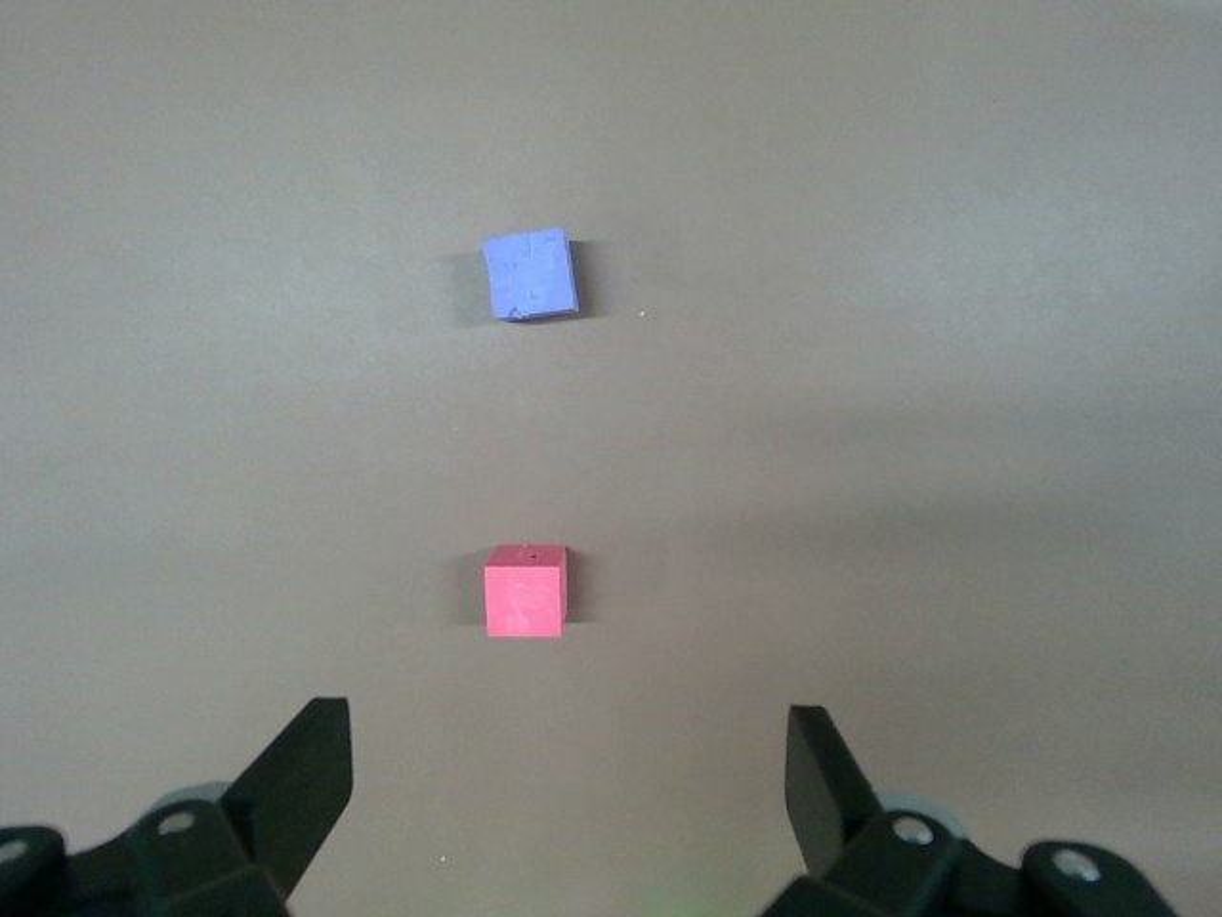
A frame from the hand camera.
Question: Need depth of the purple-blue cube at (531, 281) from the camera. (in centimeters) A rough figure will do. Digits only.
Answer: 55

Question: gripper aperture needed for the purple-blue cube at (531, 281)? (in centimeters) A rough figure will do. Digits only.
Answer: 6

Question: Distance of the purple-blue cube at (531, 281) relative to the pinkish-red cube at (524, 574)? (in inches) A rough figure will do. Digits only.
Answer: 9

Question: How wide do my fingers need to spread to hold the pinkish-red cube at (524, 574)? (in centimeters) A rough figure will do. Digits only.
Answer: 7

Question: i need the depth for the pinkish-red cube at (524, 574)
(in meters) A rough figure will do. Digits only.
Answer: 0.59

